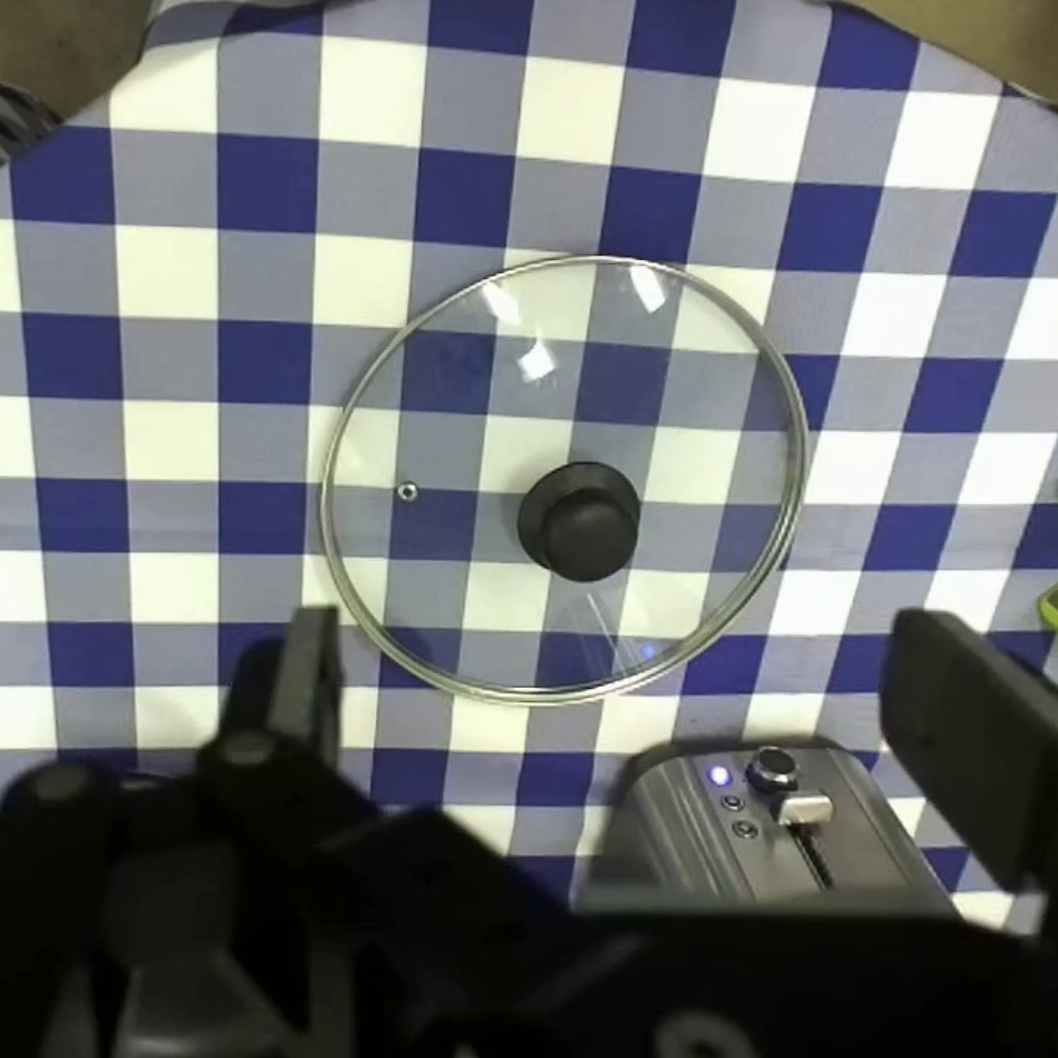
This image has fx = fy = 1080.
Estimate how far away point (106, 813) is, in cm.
10.5
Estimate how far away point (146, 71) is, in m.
0.456
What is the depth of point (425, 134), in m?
0.475
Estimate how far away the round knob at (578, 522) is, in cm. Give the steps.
Actual span ≈ 5.9 cm
Endpoints: (517, 522), (638, 522)
Apparent span = 638 - 517 = 121 px
Distance from the camera = focal length · actual span / apparent span = 1080 · 5.9 / 121 = 52.7 cm
